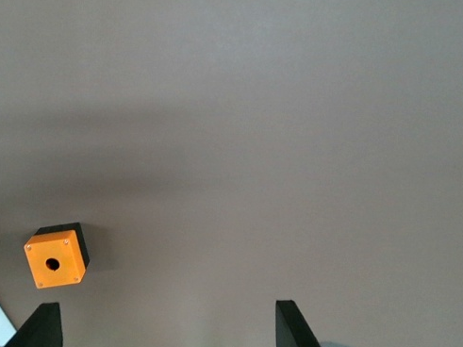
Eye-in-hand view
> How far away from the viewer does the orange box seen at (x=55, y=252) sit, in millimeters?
The camera is 561 mm from the orange box seen at (x=55, y=252).
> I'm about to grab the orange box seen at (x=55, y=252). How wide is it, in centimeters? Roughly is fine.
Approximately 9 cm.
